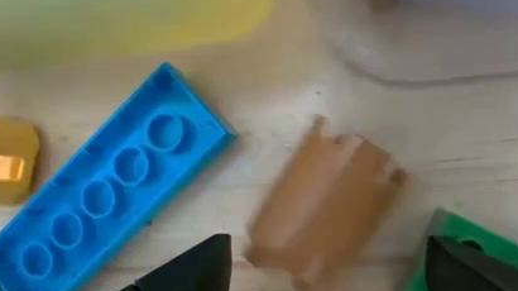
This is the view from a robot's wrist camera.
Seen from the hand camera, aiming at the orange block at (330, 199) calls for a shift up.
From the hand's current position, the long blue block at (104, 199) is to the left.
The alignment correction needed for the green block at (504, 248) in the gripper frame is 4 centimetres right and 1 centimetre up.
